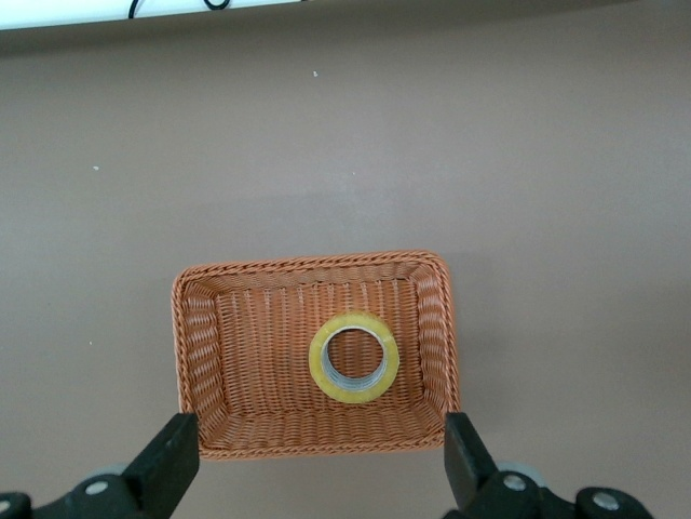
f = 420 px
**Question:** Say whether the basket near (201, 356) is less than 1000 mm from the pincer tips. Reply YES or NO.
**Answer:** YES

